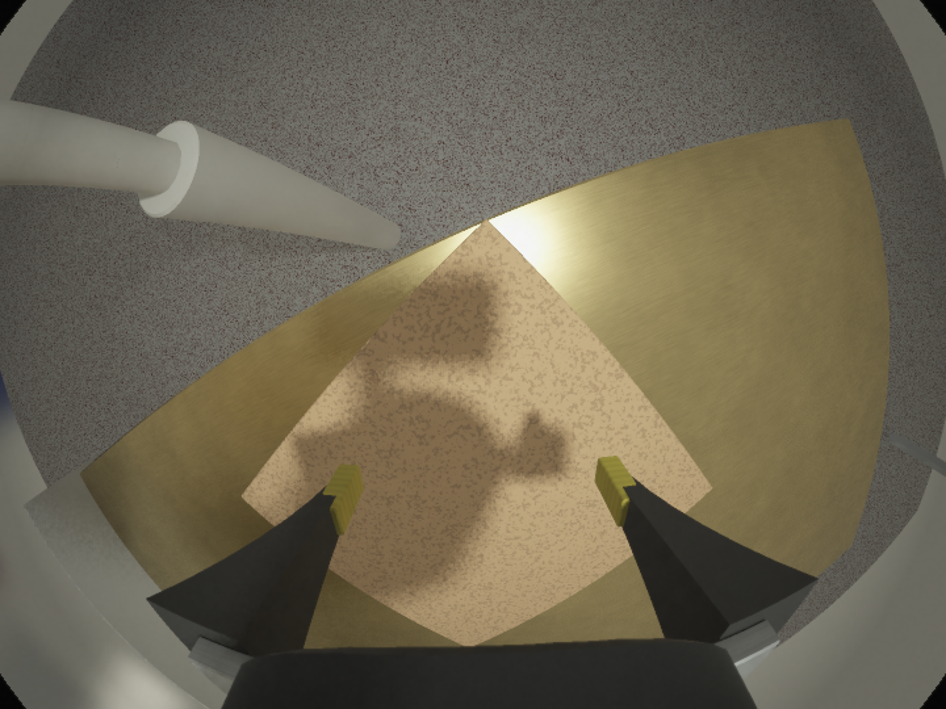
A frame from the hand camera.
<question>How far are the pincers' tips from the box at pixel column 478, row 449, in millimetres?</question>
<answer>94 millimetres</answer>
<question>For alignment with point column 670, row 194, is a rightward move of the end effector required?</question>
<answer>yes</answer>
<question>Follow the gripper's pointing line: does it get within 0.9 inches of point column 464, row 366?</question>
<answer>yes</answer>
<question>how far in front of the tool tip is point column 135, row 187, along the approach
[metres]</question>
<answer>0.106 metres</answer>
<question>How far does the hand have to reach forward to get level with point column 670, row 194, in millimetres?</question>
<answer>158 millimetres</answer>
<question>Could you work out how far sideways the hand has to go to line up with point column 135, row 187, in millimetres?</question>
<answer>left 263 millimetres</answer>
